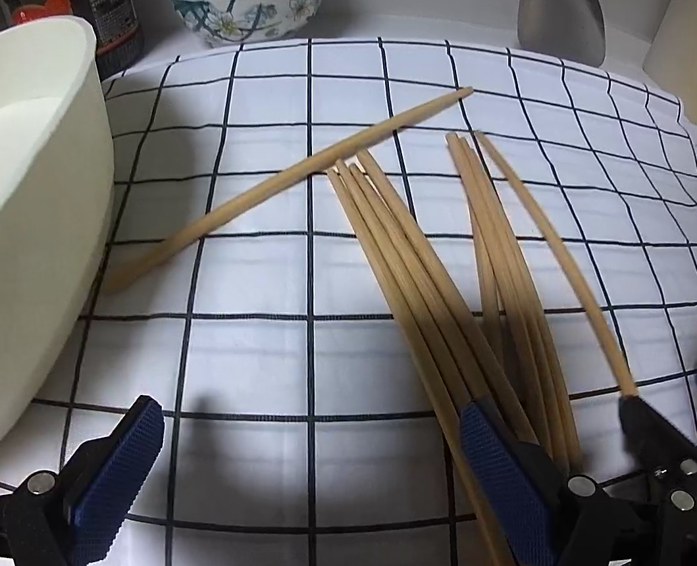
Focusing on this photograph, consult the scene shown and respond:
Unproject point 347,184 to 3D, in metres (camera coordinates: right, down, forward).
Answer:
(0.000, -0.046, 0.187)

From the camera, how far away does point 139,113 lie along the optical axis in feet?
0.677

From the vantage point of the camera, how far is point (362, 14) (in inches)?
12.38

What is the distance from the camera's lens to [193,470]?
118 mm

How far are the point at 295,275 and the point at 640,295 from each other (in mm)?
175

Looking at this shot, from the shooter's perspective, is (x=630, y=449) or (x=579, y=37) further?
(x=579, y=37)

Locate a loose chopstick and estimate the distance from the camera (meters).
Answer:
[286,180], 0.183 meters

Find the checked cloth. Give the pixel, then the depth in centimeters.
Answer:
(280,364), 14.2 centimeters

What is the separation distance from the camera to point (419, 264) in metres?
0.164

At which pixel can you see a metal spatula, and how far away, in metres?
[563, 9], 0.236 metres

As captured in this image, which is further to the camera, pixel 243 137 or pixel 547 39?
pixel 547 39

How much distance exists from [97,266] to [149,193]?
53mm

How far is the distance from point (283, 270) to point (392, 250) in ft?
0.149

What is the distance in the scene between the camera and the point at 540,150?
0.220 meters

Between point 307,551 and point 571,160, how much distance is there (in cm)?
25.0

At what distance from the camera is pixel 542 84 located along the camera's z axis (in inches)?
9.58

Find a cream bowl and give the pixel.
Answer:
(36,272)

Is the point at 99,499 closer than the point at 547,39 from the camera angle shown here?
Yes

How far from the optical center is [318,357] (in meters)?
0.145

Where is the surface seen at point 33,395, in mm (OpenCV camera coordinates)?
(-118, 42, 114)

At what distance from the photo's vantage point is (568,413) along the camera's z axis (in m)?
0.136
